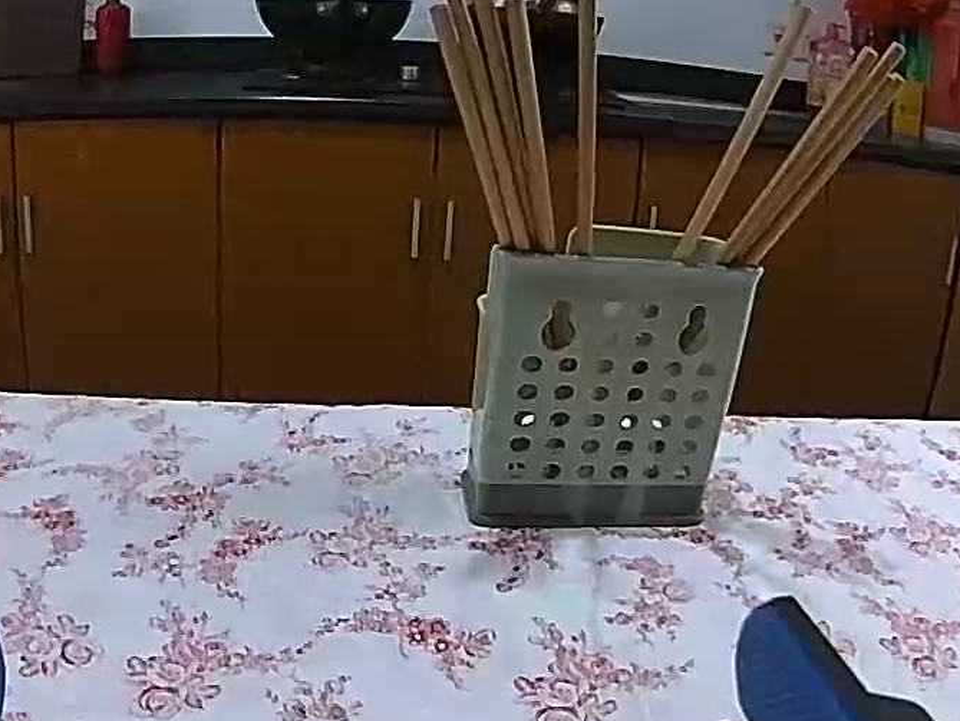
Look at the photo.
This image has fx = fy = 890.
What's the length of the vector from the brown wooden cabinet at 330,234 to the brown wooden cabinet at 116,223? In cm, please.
The distance from the brown wooden cabinet at 330,234 to the brown wooden cabinet at 116,223 is 38.5 centimetres.
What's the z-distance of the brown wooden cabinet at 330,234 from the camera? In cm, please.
In camera coordinates, the brown wooden cabinet at 330,234 has a depth of 155.6 centimetres.
